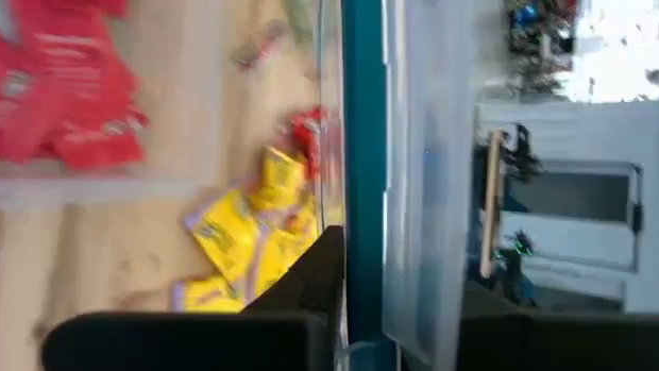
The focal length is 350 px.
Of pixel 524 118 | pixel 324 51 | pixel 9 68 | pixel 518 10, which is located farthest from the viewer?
pixel 518 10

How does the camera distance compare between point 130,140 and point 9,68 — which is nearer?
point 9,68

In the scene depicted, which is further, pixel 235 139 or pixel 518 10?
pixel 518 10

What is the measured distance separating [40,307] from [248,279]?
14.8cm

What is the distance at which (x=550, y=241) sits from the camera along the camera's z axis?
237.6cm

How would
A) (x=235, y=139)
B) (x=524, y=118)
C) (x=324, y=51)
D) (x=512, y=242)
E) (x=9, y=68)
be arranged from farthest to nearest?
(x=524, y=118) → (x=512, y=242) → (x=324, y=51) → (x=235, y=139) → (x=9, y=68)

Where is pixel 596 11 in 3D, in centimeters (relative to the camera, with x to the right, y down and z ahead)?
(239.5, -156.2, 305.4)

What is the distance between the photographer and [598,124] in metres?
2.35

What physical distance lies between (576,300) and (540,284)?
22.3cm

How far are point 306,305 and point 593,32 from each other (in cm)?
407.7

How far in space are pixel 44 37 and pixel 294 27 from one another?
23.9cm

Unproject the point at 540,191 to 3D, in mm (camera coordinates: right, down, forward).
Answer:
(1506, 45, 2450)

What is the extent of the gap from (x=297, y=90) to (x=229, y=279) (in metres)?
0.21

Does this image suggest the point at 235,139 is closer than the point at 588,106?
Yes

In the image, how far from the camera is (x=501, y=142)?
197.8 cm

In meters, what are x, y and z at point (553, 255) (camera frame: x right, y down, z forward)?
(1.536, 0.481, 2.356)

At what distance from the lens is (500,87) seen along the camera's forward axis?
136.56 inches

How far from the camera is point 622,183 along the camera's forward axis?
223.4 cm

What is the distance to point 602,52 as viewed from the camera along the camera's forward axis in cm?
302.6

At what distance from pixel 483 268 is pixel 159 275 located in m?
1.88

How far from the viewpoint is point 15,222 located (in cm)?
17.2

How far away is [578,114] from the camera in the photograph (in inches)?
95.38

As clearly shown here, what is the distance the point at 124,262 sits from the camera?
219mm
